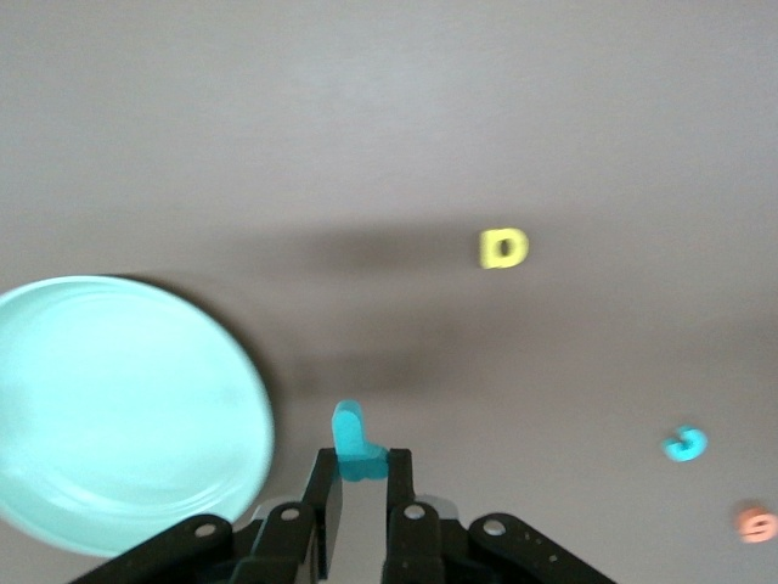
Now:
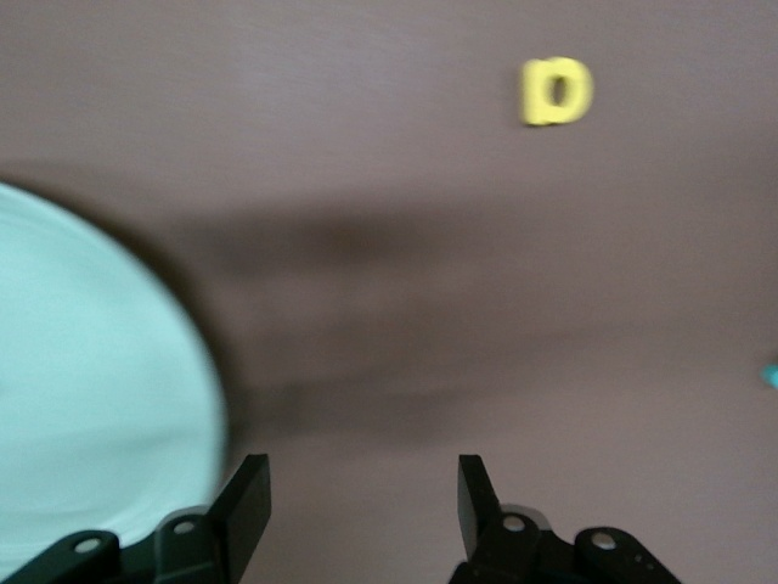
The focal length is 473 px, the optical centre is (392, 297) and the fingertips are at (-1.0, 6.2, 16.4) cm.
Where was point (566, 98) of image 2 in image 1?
[509, 253]
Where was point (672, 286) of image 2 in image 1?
[588, 374]
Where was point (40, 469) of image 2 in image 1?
[151, 454]
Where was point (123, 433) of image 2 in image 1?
[205, 434]
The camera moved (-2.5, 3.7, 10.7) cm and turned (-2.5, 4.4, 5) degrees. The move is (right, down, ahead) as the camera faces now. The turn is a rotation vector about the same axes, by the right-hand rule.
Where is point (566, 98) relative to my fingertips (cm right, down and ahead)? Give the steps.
Same point in image 1: (509, 253)
Lens distortion: small
With the camera's turn undone = (509, 253) rotated by (2.5, -4.4, -5) degrees = (467, 225)
Disparity in y = 225 - 98 = 127 px
Pixels from centre = 225 - 297 = -72 px
Depth = (focal length · move down - pixels from centre · move ahead) / disparity = (473 · 3.7 - (-72) · 10.7) / 127 = (1750.1 - (-770.4)) / 127 = 2520.5 / 127 = 19.8 cm
Right of the camera = (x - centre x) · depth / focal length = (566 - 392) · 19.8 / 473 = 7.3 cm
Down from the camera = (y - centre y) · depth / focal length = (98 - 297) · 19.8 / 473 = -8.3 cm
From the fingertips = (right, down, depth) - fingertips = (7.3, -8.3, 19.8) - (-1.0, 6.2, 16.4) = (8.3, -14.5, 3.4) cm
Is that point where the fingertips would close? no
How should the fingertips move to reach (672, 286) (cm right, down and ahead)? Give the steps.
Same point in image 1: (588, 374)
Lens distortion: small
With the camera's turn undone = (588, 374) rotated by (2.5, -4.4, -5) degrees = (551, 336)
Disparity in x = 551 - 672 = -121 px
Pixels from centre = 551 - 392 = 159 px
Depth = (focal length · move right - pixels from centre · move ahead) / disparity = (473 · (-2.5) - 159 · 10.7) / (-121) = (-1182.5 - 1701.3) / (-121) = -2883.8 / (-121) = 23.8 cm
Right of the camera ≈ 14.3 cm
Down from the camera ≈ -0.6 cm
From the fingertips = (right, down, depth) - fingertips = (14.3, -0.6, 23.8) - (-1.0, 6.2, 16.4) = (15.3, -6.8, 7.4) cm
Is that point where the fingertips would close? no
